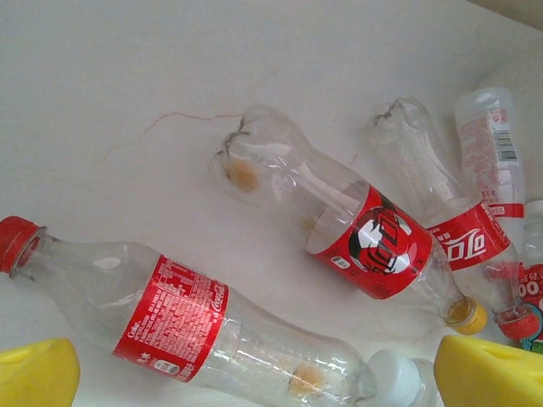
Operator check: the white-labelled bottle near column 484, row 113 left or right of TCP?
right
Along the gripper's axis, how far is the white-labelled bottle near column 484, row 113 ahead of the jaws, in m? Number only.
0.326
